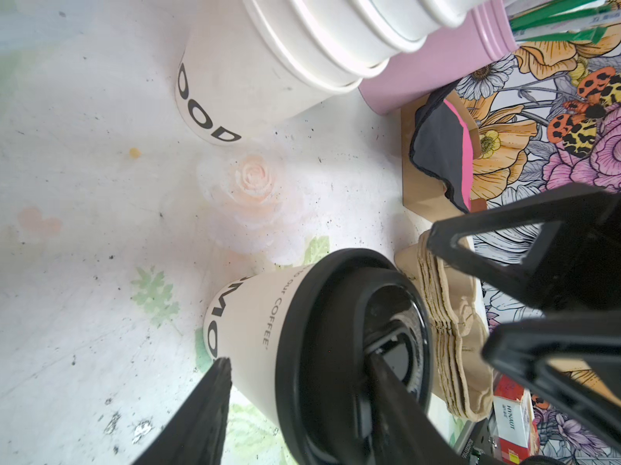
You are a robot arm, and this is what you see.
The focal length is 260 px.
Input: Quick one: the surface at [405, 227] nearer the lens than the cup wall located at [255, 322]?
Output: No.
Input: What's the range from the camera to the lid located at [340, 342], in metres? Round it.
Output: 0.10 m.
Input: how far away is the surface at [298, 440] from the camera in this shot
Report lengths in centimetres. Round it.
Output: 10 cm, roughly.
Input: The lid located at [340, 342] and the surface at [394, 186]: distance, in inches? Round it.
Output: Just about 13 in.
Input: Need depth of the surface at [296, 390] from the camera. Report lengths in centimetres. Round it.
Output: About 10 cm.
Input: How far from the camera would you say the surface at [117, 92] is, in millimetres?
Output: Looks like 158 mm.
